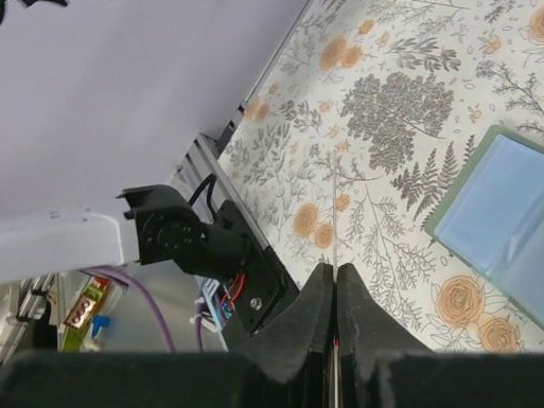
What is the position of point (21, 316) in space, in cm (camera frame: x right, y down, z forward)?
(-66.1, 30.3, 131.9)

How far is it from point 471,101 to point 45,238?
0.407 m

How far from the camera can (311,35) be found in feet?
2.065

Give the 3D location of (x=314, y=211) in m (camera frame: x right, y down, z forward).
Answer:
(0.048, 0.008, 0.504)

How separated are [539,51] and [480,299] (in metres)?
0.204

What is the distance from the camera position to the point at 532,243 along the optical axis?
0.935ft

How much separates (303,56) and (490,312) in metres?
0.438

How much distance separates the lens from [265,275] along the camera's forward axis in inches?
20.64

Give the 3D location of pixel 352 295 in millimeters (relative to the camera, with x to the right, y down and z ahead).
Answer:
(20, 22, 109)

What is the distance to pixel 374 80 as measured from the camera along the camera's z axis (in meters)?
0.492

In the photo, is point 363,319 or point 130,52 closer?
point 363,319

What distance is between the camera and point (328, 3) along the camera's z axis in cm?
62.3

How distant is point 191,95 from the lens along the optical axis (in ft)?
2.552

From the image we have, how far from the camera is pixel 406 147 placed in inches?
16.73

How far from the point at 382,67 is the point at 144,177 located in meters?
0.485

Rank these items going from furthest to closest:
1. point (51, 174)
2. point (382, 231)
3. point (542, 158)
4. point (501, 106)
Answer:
1. point (51, 174)
2. point (382, 231)
3. point (501, 106)
4. point (542, 158)

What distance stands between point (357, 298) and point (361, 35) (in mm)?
495

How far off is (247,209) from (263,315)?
0.160 meters

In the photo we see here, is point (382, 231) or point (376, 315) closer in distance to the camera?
point (376, 315)

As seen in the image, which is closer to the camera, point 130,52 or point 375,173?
point 375,173

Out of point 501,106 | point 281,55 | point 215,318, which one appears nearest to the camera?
point 501,106

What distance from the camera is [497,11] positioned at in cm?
38.8

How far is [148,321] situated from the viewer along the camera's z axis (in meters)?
0.739
